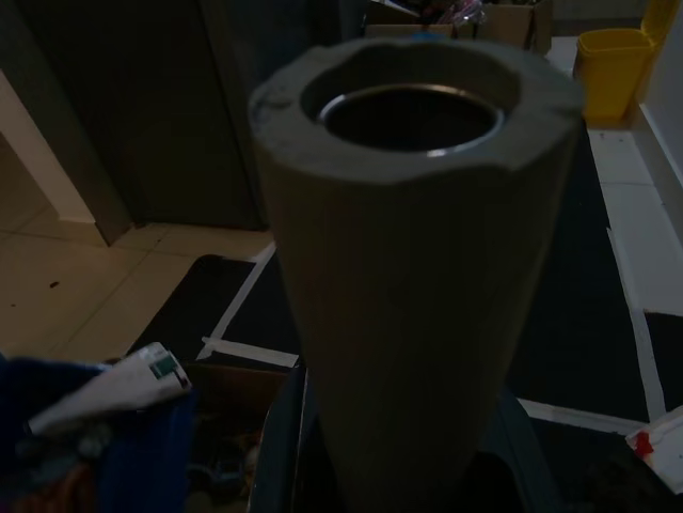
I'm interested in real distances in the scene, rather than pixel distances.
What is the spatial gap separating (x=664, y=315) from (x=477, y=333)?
112.3cm

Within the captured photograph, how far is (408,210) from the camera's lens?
43 millimetres

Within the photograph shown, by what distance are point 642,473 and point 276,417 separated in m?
0.86

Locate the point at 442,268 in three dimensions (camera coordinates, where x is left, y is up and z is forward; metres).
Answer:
(-0.010, -0.002, 0.045)

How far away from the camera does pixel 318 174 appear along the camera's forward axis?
0.04 m

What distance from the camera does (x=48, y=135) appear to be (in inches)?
43.73

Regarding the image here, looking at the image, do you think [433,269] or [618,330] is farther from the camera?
[618,330]

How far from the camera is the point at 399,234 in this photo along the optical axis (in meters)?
0.04

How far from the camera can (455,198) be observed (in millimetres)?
42

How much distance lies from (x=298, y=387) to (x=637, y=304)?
1.12m

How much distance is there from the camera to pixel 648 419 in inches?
30.68

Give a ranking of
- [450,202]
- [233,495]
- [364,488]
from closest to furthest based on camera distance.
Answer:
1. [450,202]
2. [364,488]
3. [233,495]

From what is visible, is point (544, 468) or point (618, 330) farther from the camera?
point (618, 330)

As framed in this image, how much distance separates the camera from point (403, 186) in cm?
4.2

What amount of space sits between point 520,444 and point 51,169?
1.40 metres

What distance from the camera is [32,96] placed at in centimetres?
105.8

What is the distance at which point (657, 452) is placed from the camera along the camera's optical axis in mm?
724

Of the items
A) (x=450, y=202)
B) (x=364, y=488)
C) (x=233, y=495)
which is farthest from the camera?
(x=233, y=495)

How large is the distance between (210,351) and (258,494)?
0.99 m

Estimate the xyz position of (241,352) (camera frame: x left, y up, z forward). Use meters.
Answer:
(0.225, -0.224, 0.984)

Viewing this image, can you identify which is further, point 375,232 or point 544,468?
point 544,468

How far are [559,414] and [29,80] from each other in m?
1.38

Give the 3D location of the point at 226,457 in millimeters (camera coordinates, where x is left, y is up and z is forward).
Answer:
(208, -372, 789)
